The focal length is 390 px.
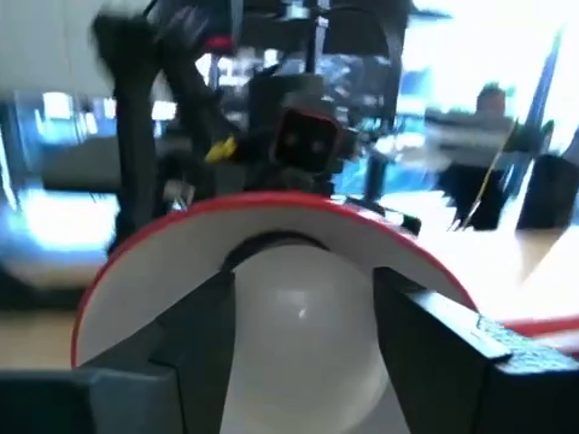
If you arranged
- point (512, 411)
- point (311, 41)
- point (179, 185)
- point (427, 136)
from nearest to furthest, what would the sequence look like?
point (512, 411)
point (179, 185)
point (311, 41)
point (427, 136)

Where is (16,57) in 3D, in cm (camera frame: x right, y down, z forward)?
(-169.3, -99.0, 229.6)

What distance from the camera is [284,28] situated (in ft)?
3.77

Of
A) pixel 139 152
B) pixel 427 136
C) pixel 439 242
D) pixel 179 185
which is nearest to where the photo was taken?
pixel 179 185

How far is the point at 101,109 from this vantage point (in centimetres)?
242.8

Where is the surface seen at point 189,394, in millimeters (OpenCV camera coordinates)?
(-16, 29, 63)

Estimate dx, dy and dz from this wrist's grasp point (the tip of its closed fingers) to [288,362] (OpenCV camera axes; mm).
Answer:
(-5, 28, 15)

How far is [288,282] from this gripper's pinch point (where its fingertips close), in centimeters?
1.8

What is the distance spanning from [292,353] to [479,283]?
2.610 ft

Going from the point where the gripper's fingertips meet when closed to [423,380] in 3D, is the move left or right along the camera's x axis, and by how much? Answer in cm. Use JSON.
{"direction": "right", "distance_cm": 2.2}

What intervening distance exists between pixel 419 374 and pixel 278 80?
283 millimetres

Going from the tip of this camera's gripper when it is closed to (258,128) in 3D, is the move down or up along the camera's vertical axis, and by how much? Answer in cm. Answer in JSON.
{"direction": "up", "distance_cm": 9.1}

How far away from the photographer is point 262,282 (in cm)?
12.6

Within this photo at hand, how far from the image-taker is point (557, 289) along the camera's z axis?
81.6cm

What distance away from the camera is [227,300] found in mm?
87

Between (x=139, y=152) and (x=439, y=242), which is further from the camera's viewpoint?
(x=439, y=242)

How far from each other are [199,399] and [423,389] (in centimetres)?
4.3

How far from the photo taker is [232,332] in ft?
0.30

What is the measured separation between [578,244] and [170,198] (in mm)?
1210

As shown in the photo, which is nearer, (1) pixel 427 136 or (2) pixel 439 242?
(2) pixel 439 242

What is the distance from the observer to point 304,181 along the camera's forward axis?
0.28 meters

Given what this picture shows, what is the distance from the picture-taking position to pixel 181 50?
42.6 centimetres

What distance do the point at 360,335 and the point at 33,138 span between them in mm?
3060

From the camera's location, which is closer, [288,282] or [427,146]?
[288,282]

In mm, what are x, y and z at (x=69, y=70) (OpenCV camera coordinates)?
(-1374, -914, 2336)

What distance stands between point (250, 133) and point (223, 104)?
10.0cm

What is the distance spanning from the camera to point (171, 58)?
1.377ft
